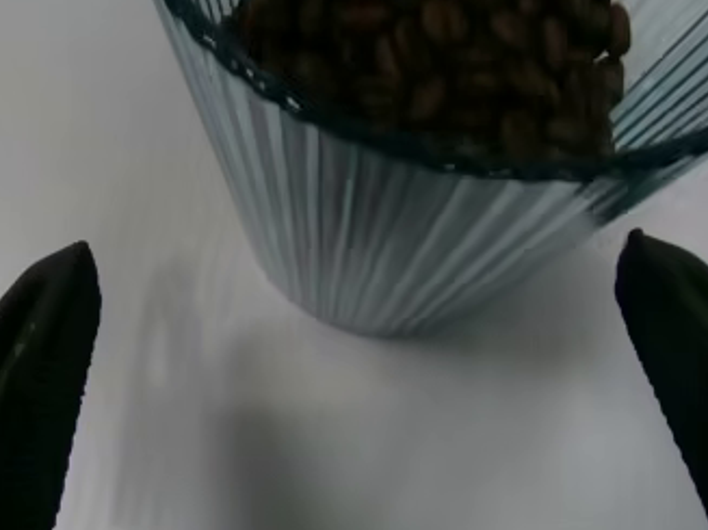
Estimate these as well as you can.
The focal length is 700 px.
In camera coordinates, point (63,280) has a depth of 4.0 in.
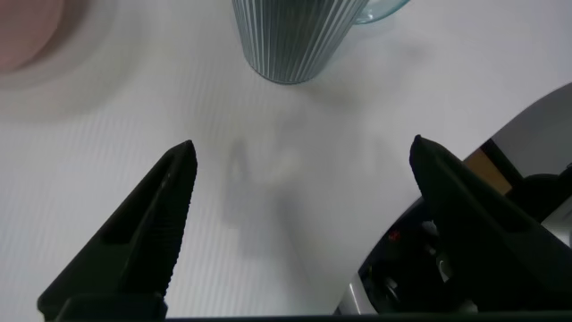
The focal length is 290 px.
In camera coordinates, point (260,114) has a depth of 8.5 in.
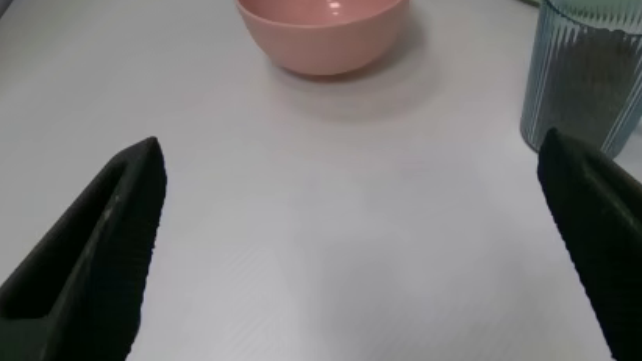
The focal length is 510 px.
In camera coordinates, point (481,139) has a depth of 14.5 in.
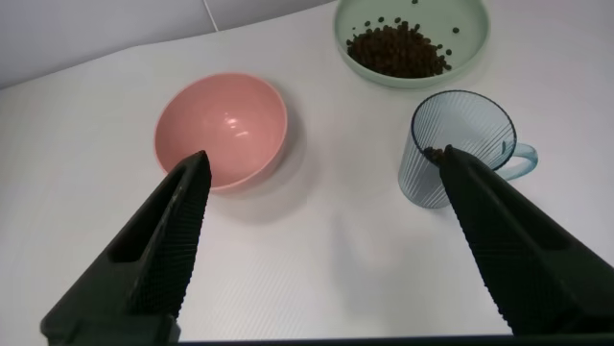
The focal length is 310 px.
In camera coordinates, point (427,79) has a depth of 14.8 in.
